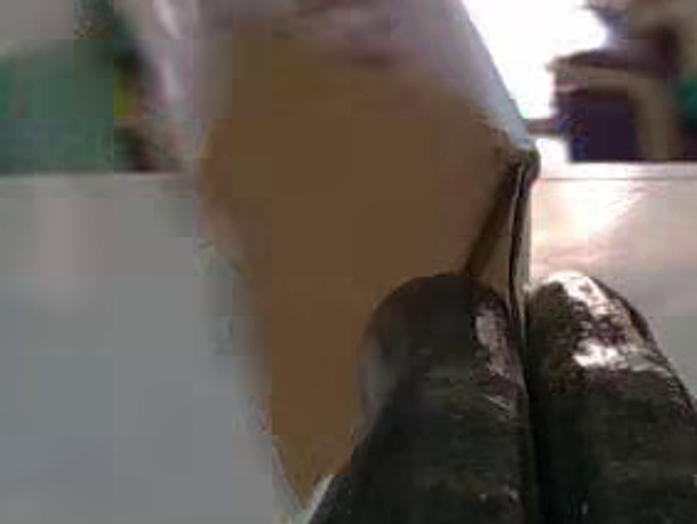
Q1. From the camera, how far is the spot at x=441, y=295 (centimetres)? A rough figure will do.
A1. 9 centimetres, roughly.

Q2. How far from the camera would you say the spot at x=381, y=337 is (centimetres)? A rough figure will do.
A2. Somewhere near 9 centimetres.

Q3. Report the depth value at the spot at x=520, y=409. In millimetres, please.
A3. About 72 millimetres.

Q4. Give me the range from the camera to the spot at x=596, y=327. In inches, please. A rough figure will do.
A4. About 3 inches.

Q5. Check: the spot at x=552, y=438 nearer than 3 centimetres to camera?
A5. No.

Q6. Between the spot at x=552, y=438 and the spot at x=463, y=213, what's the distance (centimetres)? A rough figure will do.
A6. Close to 5 centimetres.

